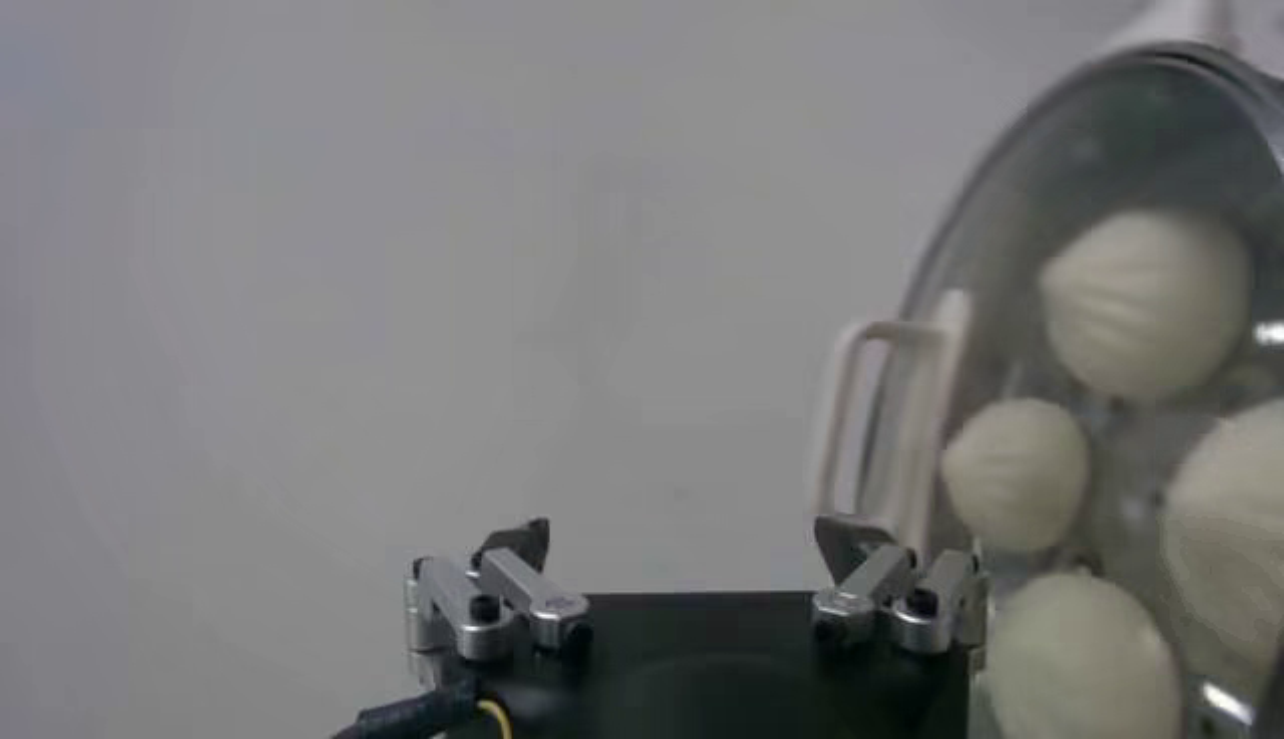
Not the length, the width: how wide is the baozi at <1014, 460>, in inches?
2.8

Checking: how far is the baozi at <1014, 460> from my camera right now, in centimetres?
30.5

